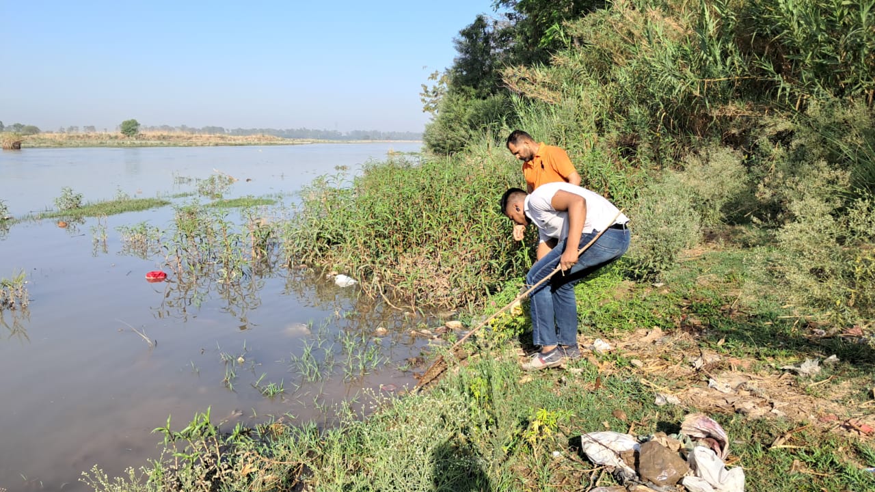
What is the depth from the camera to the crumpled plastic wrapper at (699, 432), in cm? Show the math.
Edges: (683, 418), (728, 446)
Real size across the line of sight ≈ 25.8 cm
Size in pixels = √((728 − 683)² + (446 − 418)²) = 53 px
Focal length ≈ 550 px
Depth = focal length × real size ÷ size in pixels = 550 × 25.8 ÷ 53 = 267.7 cm
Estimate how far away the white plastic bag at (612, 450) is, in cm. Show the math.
Edges: (581, 446), (639, 446)
Real size across the line of sight ≈ 29.1 cm
Size in pixels = 639 − 581 = 58 px
Depth = focal length × real size ÷ size in pixels = 550 × 29.1 ÷ 58 = 275.9 cm
